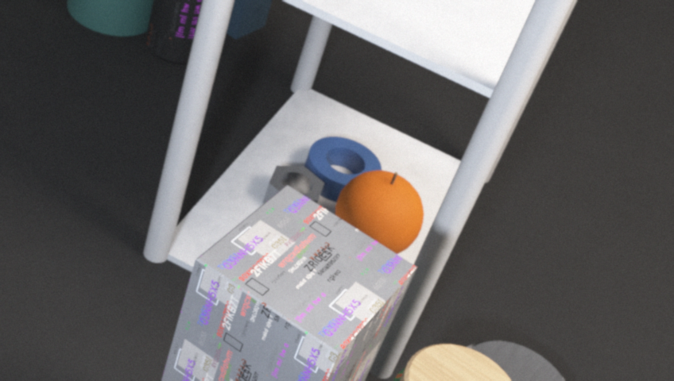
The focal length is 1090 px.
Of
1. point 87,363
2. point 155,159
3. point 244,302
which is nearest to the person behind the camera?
point 244,302

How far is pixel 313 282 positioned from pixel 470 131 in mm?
530

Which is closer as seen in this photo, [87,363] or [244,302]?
[244,302]

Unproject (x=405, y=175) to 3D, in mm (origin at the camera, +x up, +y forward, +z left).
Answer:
(13, 891, -56)

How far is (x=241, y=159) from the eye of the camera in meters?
0.846

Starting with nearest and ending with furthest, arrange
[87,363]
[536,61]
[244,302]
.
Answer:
1. [244,302]
2. [536,61]
3. [87,363]

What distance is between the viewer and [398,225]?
2.517ft

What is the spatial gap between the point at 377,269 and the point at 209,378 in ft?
0.298

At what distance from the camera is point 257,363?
0.471 m

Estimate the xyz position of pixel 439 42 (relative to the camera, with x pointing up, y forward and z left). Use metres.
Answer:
(0.083, 0.611, -0.057)

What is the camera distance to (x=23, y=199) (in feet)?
2.477

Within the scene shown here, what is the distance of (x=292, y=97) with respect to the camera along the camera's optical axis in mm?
928

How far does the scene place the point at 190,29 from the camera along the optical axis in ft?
2.957

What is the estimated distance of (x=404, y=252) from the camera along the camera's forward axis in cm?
81.8

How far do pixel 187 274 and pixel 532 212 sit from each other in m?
0.315

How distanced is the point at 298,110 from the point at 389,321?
16.87 inches

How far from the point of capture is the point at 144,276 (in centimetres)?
73.3

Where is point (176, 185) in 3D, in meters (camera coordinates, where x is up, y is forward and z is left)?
(0.003, 0.701, 0.103)

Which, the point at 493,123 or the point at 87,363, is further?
the point at 87,363

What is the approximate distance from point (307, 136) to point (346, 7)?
29.0cm

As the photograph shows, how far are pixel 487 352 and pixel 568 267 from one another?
0.178m

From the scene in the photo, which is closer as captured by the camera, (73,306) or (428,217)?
(73,306)

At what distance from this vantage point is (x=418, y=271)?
2.177ft
